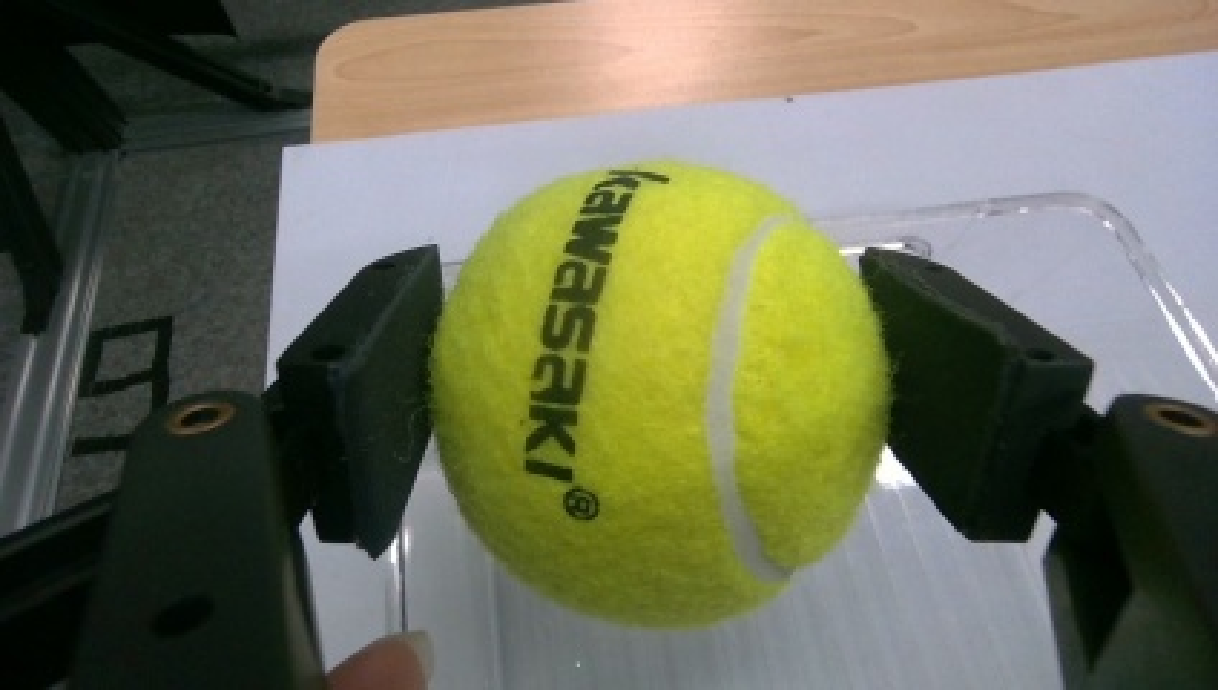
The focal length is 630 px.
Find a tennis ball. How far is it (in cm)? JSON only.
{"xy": [662, 366], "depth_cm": 7.7}
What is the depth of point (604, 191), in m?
0.09
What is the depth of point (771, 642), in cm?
16.3
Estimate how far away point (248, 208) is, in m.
1.03
